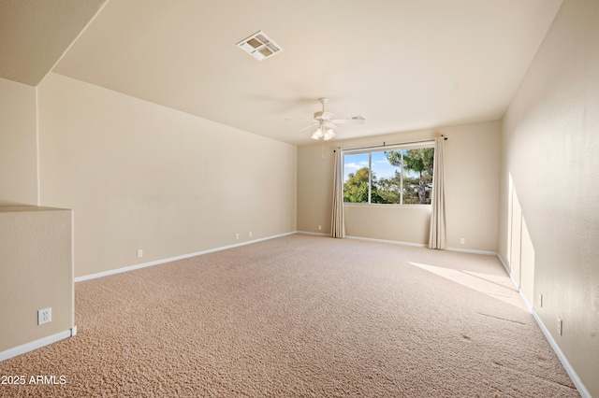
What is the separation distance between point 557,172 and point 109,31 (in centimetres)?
405

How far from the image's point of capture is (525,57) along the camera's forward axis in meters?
2.59

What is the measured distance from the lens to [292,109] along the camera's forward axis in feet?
13.8

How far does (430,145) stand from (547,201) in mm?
3695

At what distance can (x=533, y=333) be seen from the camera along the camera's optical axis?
81.7 inches

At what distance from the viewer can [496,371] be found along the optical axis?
1602 mm

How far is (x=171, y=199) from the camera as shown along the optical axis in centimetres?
427

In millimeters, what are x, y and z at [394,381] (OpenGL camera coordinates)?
(605, -1165, -1501)

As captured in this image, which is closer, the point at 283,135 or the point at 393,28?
the point at 393,28

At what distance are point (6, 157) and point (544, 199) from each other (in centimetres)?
521

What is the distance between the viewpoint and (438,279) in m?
3.39

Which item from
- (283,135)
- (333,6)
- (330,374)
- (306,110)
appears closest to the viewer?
(330,374)

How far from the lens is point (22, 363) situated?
1639mm

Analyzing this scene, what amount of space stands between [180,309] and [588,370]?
123 inches

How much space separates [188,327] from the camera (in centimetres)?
212

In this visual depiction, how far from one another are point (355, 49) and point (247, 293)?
300cm

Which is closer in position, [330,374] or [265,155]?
[330,374]

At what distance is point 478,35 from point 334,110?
2273 millimetres

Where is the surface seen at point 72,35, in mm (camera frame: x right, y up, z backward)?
(-1687, 1221, -1753)

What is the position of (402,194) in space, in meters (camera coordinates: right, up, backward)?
(2.58, 0.10, -5.88)

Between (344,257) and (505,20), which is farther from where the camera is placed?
(344,257)

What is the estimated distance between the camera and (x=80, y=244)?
3.20 m

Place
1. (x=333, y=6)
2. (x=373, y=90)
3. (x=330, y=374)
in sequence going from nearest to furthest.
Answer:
(x=330, y=374), (x=333, y=6), (x=373, y=90)
